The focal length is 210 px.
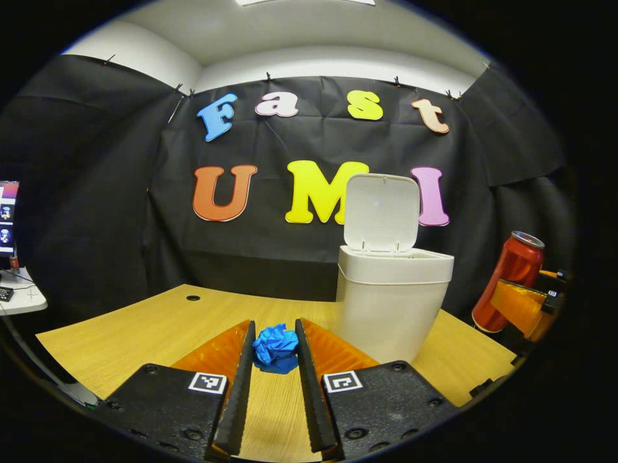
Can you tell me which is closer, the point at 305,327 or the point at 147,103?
the point at 305,327

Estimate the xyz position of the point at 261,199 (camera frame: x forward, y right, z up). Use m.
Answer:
(0.793, -0.188, 0.148)

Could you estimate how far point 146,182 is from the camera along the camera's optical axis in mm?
706

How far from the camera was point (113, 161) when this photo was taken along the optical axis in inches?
20.04

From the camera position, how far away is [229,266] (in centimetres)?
75.4

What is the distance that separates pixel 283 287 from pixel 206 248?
36.3cm

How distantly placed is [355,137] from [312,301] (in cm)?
78.3

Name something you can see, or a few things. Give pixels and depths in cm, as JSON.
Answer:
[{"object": "bin", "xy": [393, 302], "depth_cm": 25.5}]

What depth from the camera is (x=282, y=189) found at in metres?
0.80

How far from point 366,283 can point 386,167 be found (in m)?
0.69

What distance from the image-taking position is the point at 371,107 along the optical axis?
0.81 metres

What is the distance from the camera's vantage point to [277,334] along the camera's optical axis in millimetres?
120

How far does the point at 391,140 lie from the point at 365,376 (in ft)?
3.15

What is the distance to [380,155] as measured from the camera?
785 millimetres

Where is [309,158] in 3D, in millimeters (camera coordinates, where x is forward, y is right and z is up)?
(802, 9, 341)

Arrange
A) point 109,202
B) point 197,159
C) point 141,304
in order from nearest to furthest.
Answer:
point 141,304, point 109,202, point 197,159

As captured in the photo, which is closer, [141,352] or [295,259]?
[141,352]

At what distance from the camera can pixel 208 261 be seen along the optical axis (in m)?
0.76
